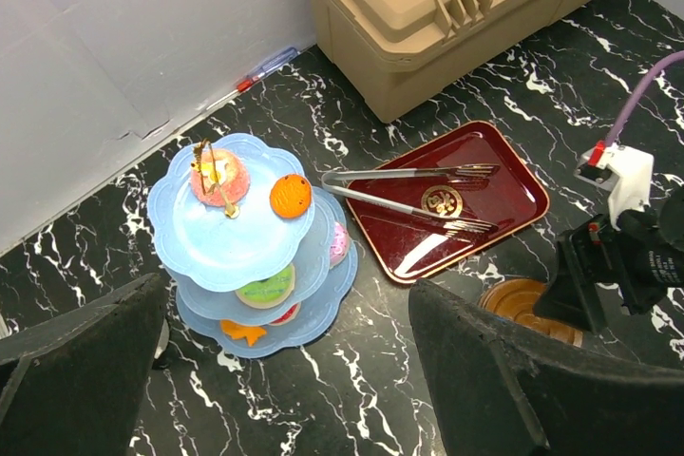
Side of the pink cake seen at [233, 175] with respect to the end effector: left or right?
Left

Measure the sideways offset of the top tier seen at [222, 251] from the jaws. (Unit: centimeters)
Left: 6 centimeters

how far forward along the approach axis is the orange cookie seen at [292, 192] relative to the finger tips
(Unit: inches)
Roughly 8 inches

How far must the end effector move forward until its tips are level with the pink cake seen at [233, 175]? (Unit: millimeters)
Roughly 201 millimeters

